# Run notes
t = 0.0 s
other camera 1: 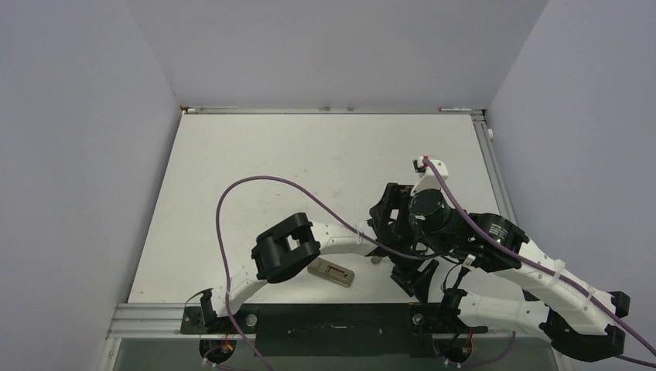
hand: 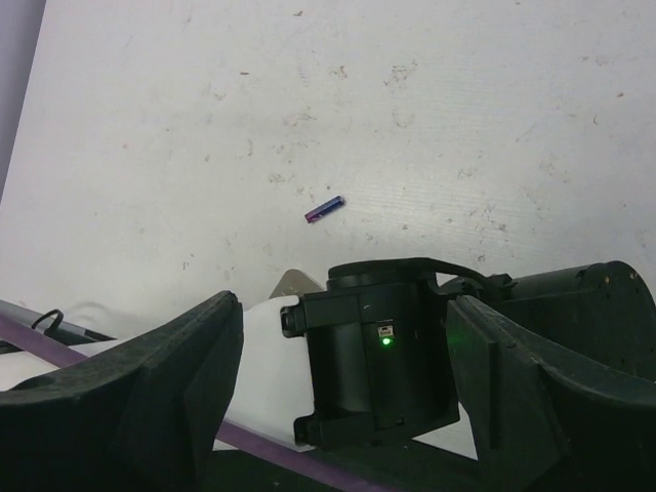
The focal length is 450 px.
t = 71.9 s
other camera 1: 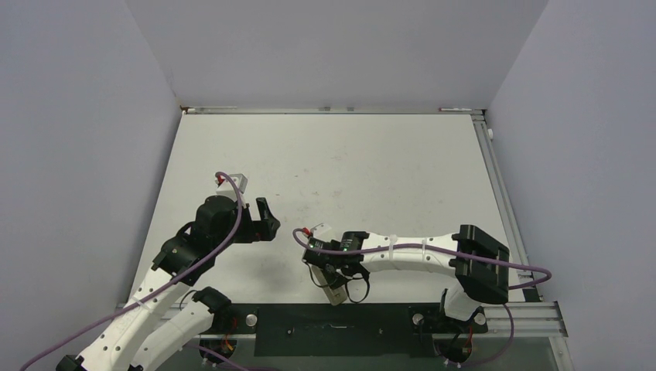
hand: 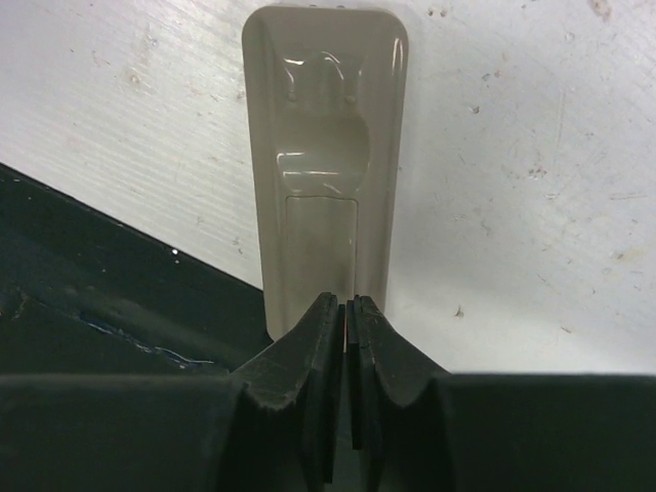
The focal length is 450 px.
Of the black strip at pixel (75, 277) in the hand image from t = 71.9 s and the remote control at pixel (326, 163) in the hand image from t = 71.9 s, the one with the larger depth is the black strip.
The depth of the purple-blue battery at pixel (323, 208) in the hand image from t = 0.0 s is 462 millimetres.
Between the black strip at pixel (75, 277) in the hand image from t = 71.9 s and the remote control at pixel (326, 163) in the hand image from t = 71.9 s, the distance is 134 millimetres.
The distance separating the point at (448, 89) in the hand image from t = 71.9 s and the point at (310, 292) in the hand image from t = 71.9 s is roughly 87 millimetres.
